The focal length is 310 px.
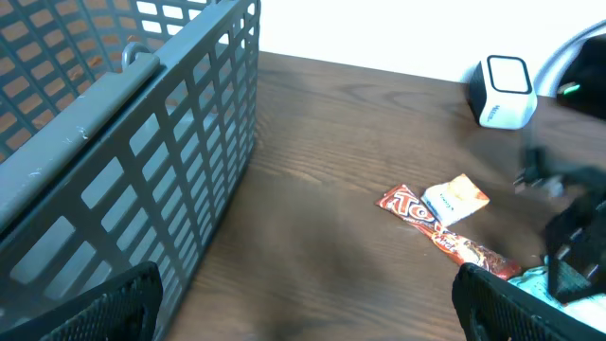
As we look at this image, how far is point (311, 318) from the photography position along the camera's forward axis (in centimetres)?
33.3

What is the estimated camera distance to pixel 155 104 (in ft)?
0.494

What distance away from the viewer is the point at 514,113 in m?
0.526

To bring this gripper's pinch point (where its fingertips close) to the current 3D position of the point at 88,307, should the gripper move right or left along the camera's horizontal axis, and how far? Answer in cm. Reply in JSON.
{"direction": "left", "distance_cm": 4.8}

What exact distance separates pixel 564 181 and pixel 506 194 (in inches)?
6.48

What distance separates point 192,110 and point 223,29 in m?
0.058

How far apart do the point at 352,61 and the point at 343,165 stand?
0.985ft

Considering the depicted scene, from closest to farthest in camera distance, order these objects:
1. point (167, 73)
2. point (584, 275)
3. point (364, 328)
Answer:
point (167, 73) → point (584, 275) → point (364, 328)

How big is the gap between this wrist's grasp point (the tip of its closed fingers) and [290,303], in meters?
0.272

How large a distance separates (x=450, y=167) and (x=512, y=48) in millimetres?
295

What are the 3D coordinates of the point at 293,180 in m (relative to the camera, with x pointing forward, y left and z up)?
(0.454, 0.018, -0.014)

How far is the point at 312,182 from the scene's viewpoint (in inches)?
17.85

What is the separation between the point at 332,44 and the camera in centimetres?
65.0

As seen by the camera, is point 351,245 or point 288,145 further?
point 288,145

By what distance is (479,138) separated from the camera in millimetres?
533

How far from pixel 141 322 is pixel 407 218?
365 millimetres

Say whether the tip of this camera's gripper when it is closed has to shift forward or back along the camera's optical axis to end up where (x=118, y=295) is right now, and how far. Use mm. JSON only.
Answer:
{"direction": "back", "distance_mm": 17}

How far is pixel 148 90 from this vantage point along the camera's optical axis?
138 mm

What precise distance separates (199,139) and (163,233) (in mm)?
76

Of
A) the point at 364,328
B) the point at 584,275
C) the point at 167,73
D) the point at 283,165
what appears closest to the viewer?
the point at 167,73

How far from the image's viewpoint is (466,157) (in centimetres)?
50.1

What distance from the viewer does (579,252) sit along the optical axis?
243mm

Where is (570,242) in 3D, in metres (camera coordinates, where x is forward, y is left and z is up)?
(0.250, -0.218, -0.059)

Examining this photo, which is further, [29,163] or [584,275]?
[584,275]

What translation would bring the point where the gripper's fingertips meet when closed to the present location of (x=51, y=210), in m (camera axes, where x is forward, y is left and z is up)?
(0.015, 0.091, 0.019)

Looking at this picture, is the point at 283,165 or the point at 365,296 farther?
the point at 283,165

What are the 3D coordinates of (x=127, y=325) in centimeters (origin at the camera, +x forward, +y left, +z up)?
(8.3, 4.8, -4.2)
